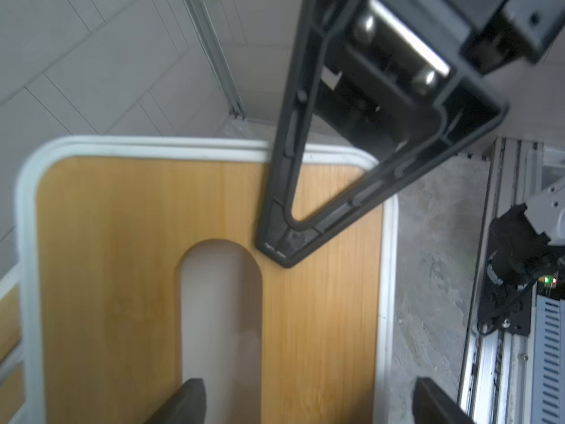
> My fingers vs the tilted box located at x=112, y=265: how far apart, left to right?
left: 6.8cm
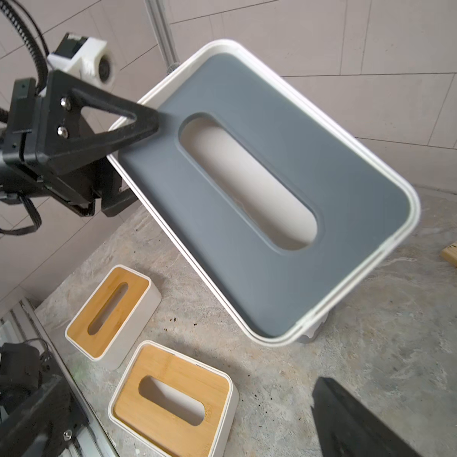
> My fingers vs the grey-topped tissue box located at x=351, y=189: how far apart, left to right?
right: 10.2cm
